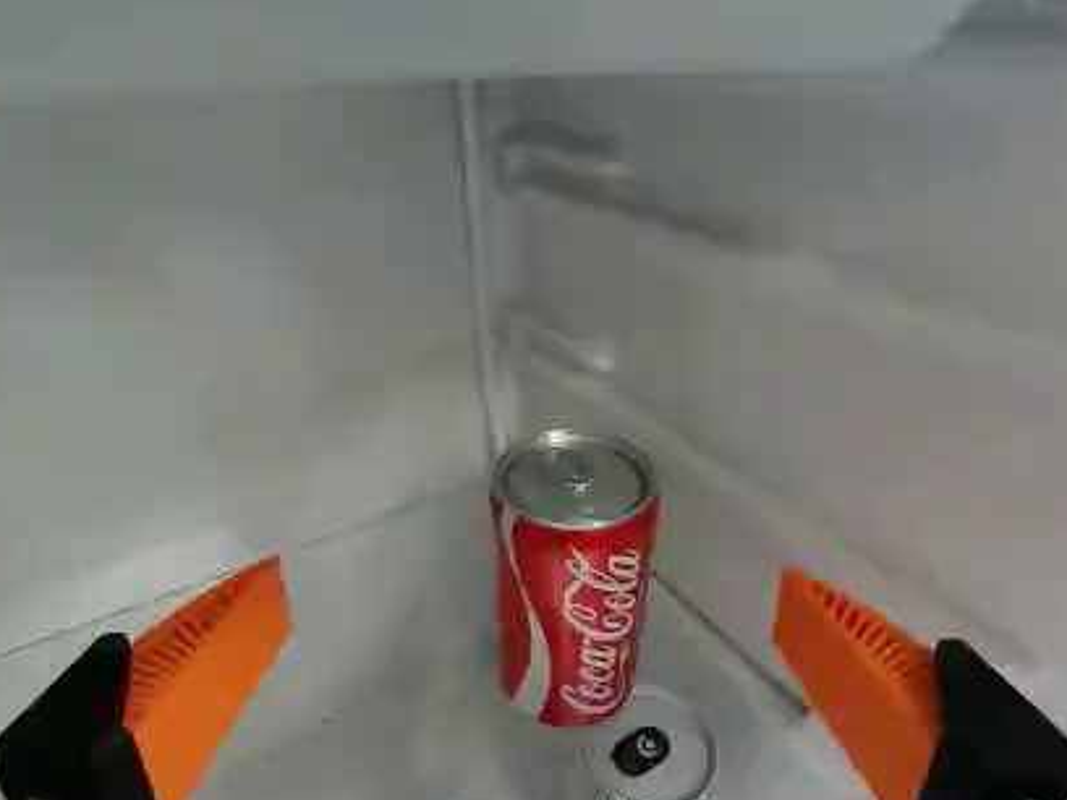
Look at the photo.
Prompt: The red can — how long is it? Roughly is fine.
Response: 111 millimeters.

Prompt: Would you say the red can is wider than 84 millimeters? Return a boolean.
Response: False

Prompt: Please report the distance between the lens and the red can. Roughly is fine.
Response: 197 millimeters.

